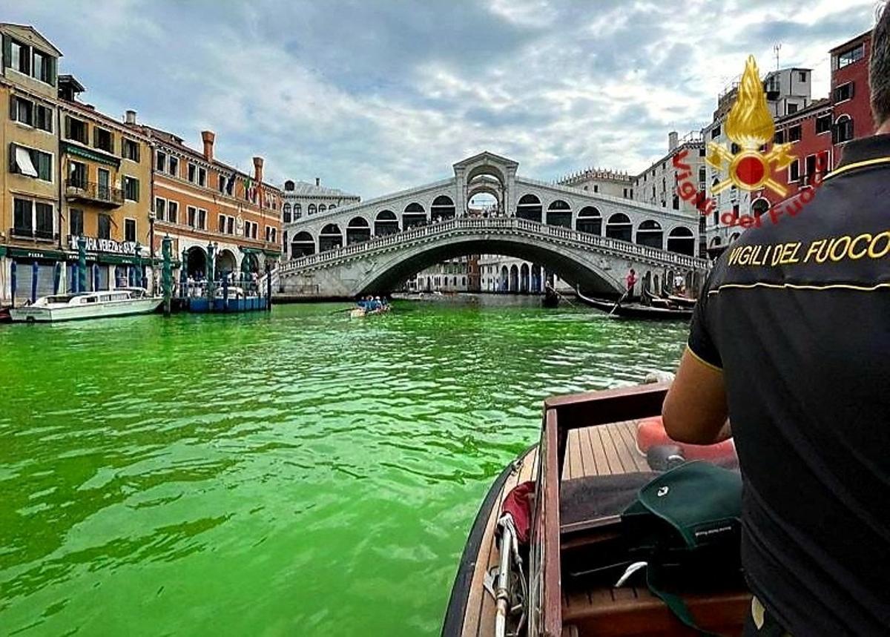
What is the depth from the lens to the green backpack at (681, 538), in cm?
143.1
